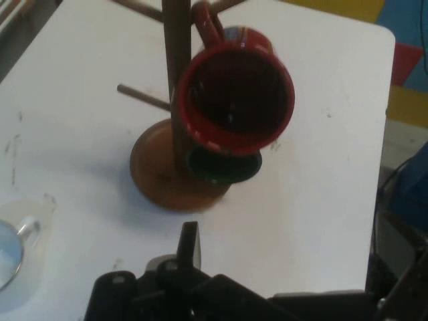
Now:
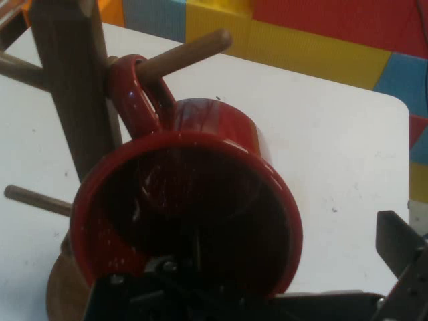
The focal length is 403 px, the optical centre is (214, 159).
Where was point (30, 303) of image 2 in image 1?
[117, 175]
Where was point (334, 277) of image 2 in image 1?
[325, 160]
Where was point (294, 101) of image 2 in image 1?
[301, 32]
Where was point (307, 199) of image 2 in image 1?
[308, 108]
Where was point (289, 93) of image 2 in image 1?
[298, 26]
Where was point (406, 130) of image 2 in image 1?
[390, 55]
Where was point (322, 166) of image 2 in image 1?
[321, 84]
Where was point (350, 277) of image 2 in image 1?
[336, 161]
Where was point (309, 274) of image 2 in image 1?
[307, 158]
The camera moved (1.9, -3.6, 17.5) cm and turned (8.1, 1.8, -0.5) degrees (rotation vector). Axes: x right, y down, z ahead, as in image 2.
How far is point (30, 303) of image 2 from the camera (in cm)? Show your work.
In image 1: (117, 175)
Lens distortion: small
Corrected for the turn = (117, 175) rotated by (-8.1, -1.8, 0.5) degrees = (101, 232)
Shift in x = 101 - 30 = 71 px
Pixels from centre = 101 - 214 = -113 px
Depth = (focal length · move right - pixels from centre · move ahead) / shift = (403 · 1.9 - (-113) · 17.5) / 71 = (765.7 - (-1977.5)) / 71 = 2743.2 / 71 = 38.6 cm
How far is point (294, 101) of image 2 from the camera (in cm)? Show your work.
In image 1: (301, 32)
Lens distortion: small
Corrected for the turn = (301, 32) rotated by (-8.1, -1.8, 0.5) degrees = (286, 94)
Shift in x = 286 - 294 = -8 px, too small to triangulate
Depth by eye ≈ 59.9 cm
